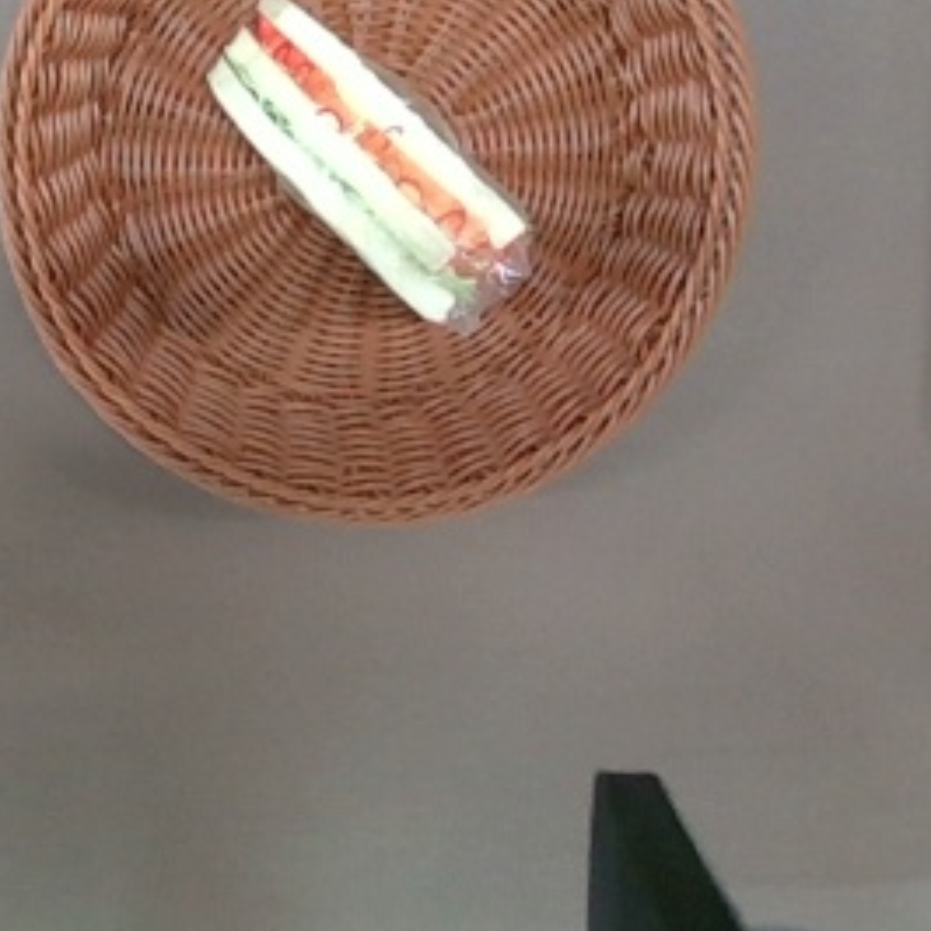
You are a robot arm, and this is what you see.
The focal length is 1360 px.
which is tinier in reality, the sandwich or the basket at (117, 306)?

the sandwich

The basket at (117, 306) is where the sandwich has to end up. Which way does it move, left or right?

left

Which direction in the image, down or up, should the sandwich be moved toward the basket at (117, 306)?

down

